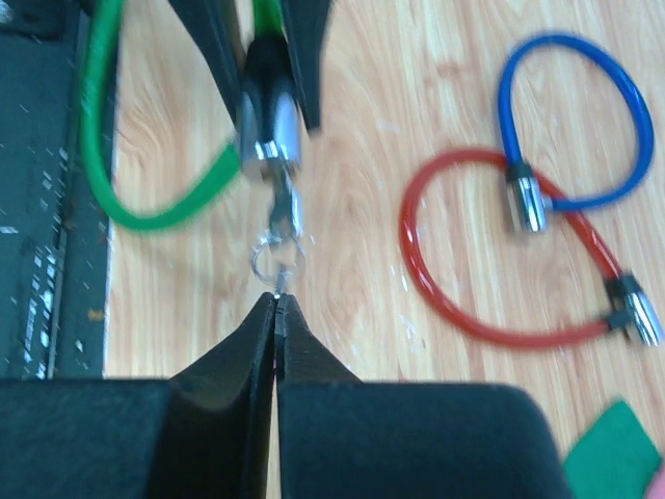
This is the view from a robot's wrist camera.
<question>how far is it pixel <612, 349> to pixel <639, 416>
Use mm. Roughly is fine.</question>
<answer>Approx. 57 millimetres.</answer>
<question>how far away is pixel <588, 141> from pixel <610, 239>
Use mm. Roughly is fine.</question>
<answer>Approx. 100 millimetres.</answer>
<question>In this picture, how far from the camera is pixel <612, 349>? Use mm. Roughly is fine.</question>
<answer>Approx. 404 millimetres.</answer>
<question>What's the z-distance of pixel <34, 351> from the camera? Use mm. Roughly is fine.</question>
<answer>Approx. 250 millimetres.</answer>
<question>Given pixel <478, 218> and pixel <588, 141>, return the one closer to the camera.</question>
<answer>Pixel <478, 218>.</answer>
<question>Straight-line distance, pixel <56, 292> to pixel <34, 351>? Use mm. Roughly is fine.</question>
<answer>Approx. 37 millimetres.</answer>
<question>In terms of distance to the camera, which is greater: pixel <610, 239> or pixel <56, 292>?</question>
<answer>Pixel <610, 239>.</answer>
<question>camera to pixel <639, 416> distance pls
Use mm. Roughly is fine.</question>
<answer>Approx. 396 millimetres.</answer>
